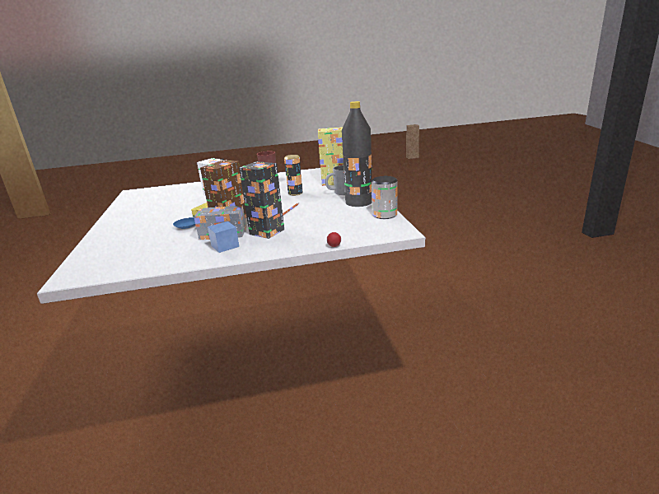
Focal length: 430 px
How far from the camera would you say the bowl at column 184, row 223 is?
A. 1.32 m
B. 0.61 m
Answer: A.
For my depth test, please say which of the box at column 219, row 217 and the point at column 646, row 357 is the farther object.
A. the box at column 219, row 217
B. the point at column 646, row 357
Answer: B.
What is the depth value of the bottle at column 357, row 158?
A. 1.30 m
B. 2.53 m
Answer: A.
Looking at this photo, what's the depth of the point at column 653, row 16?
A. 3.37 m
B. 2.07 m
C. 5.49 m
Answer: B.
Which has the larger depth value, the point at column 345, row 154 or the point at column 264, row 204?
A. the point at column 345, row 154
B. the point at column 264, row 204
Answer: A.
